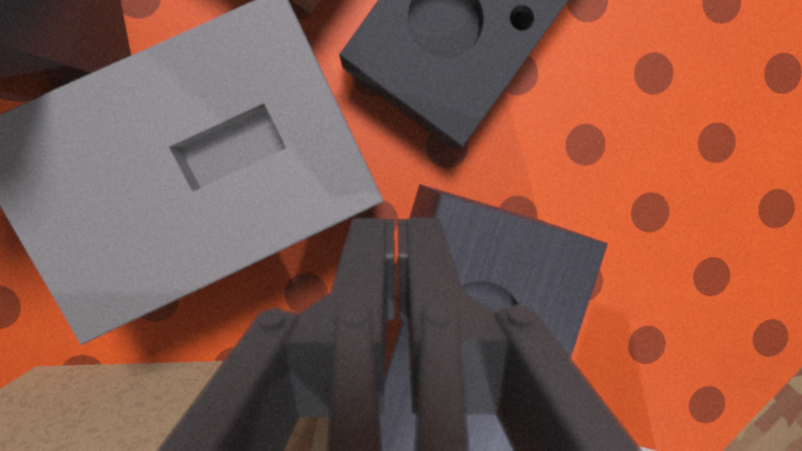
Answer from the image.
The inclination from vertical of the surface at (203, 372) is 0°.
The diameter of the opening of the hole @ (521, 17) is 1.0 cm.
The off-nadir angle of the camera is 10°.
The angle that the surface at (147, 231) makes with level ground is 0°.
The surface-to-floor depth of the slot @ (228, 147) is 0.8 cm.
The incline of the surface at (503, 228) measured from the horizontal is 0°.
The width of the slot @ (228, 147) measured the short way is 1.6 cm.
